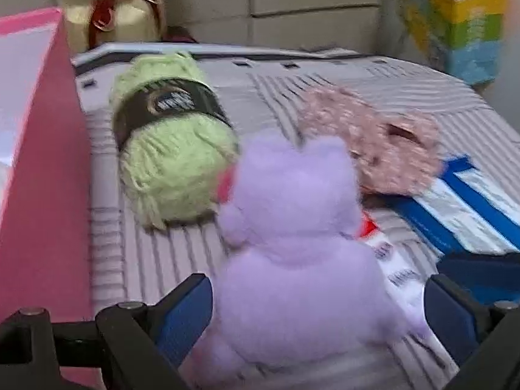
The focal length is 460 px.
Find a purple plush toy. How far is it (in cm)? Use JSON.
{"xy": [300, 293], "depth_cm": 17.7}
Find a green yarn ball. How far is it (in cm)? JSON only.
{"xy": [172, 161], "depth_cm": 23.3}
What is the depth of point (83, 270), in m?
0.215
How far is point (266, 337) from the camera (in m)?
0.181
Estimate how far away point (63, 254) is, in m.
0.179
